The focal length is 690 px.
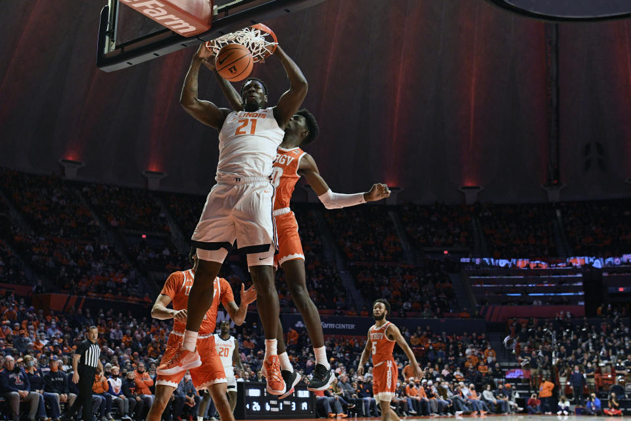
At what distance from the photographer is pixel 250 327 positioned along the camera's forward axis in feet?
88.6

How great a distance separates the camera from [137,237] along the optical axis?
109 feet

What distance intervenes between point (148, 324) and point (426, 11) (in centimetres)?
1765

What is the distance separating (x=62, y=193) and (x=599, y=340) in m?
24.5

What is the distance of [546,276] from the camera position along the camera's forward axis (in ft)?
114

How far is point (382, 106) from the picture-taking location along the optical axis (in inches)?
1341

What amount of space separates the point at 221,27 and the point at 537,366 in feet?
70.6

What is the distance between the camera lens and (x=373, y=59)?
32.0 metres

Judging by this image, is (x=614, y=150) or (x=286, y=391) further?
(x=614, y=150)

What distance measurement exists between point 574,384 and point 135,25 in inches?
818

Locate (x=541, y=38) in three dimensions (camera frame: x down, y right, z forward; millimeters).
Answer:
(-7849, 10341, 31562)

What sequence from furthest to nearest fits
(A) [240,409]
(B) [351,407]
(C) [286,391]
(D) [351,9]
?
(D) [351,9]
(B) [351,407]
(A) [240,409]
(C) [286,391]

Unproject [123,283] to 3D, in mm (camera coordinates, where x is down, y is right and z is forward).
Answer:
(2986, -7806, 28156)

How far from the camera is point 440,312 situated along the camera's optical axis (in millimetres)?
31891

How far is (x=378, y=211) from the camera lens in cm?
3872

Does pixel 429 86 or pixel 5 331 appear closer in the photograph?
pixel 5 331

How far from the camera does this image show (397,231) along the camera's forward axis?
1500 inches

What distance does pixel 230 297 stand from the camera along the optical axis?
869 centimetres

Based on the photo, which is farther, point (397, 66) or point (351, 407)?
point (397, 66)

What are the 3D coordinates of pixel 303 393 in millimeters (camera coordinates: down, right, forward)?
(4853, -306, 18391)

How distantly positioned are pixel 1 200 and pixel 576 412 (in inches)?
950

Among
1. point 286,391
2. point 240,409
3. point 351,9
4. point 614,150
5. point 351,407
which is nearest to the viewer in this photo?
point 286,391

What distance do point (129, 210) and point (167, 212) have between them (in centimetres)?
223
